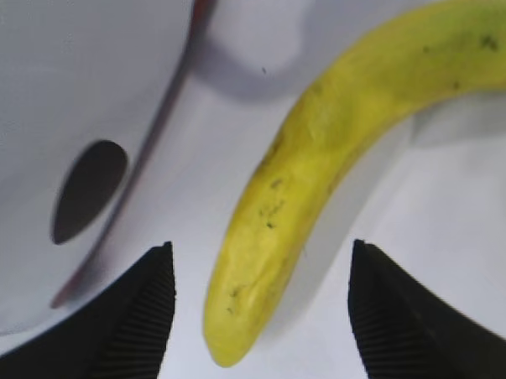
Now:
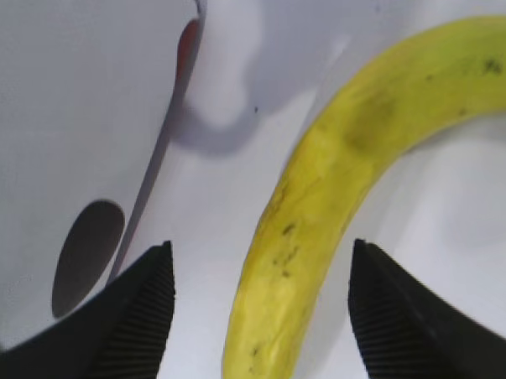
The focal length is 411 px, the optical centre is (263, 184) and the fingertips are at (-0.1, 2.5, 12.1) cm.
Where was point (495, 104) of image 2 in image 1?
[490, 81]
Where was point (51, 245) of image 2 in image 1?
[49, 179]
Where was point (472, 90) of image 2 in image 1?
[466, 65]
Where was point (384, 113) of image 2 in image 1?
[379, 81]
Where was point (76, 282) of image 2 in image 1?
[76, 214]
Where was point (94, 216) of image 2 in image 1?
[96, 155]
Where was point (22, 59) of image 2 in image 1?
out of view
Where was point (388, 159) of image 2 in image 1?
[380, 127]
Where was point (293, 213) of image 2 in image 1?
[282, 169]
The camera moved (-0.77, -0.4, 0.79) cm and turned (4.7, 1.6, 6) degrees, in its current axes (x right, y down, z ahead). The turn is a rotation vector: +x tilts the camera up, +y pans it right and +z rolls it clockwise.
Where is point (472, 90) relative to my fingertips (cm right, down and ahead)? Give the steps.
Same point in image 1: (466, 65)
Lens distortion: small
Corrected for the turn = (466, 65) rotated by (-4.7, -1.6, -6) degrees = (436, 83)
Shift in x = 436 - 472 = -36 px
Pixels from centre = 436 - 263 = 173 px
Depth = (focal length * move right - pixels from centre * move ahead) / shift = (411 * (-0.77) - 173 * 0.79) / (-36) = (-316.47 - 136.67) / (-36) = -453.14 / (-36) = 12.6 cm
Right of the camera = (x - centre x) * depth / focal length = (472 - 263) * 12.6 / 411 = 6.4 cm
Down from the camera = (y - centre y) * depth / focal length = (90 - 184) * 12.6 / 411 = -2.9 cm
Offset = (right, down, depth) - fingertips = (6.4, -2.9, 12.6) - (-0.1, 2.5, 12.1) = (6.5, -5.4, 0.5) cm
Between the fingers? no
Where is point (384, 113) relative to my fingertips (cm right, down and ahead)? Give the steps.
Same point in image 1: (379, 81)
Lens distortion: small
Corrected for the turn = (379, 81) rotated by (-4.7, -1.6, -6) degrees = (355, 106)
Shift in x = 355 - 384 = -29 px
Pixels from centre = 355 - 263 = 92 px
Depth = (focal length * move right - pixels from centre * move ahead) / shift = (411 * (-0.77) - 92 * 0.79) / (-29) = (-316.47 - 72.68) / (-29) = -389.15 / (-29) = 13.4 cm
Right of the camera = (x - centre x) * depth / focal length = (384 - 263) * 13.4 / 411 = 3.9 cm
Down from the camera = (y - centre y) * depth / focal length = (113 - 184) * 13.4 / 411 = -2.3 cm
Offset = (right, down, depth) - fingertips = (3.9, -2.3, 13.4) - (-0.1, 2.5, 12.1) = (4.0, -4.8, 1.3) cm
Between the fingers? no
